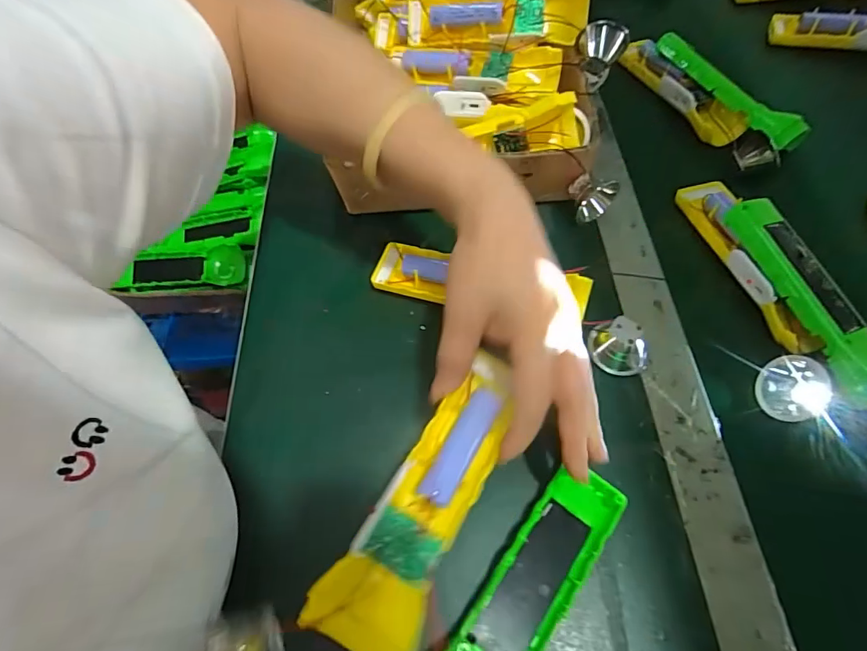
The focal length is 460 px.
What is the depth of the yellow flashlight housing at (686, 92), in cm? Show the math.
Edges: (626, 48), (736, 140)
Real size ≈ 14.6 cm
Apparent size = √((736 - 626)² + (140 - 48)²) = 143 px
Depth = focal length × real size / apparent size = 460 × 14.6 / 143 = 47.0 cm
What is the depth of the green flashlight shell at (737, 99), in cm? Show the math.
Edges: (666, 33), (799, 143)
Real size ≈ 16.8 cm
Apparent size = √((799 - 666)² + (143 - 33)²) = 173 px
Depth = focal length × real size / apparent size = 460 × 16.8 / 173 = 44.7 cm
